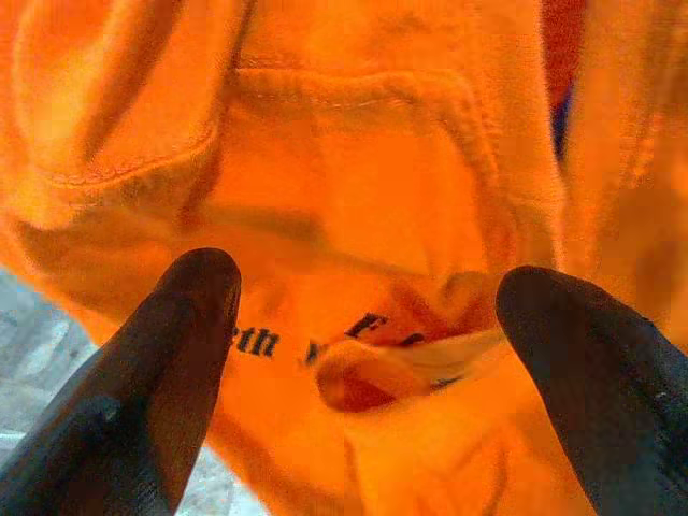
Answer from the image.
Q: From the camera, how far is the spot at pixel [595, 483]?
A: 69 mm
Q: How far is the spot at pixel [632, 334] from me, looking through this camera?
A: 69 mm
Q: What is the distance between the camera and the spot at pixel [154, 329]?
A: 68 mm
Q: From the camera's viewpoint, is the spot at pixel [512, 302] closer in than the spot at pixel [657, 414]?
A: nope
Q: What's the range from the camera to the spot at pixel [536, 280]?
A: 95 mm
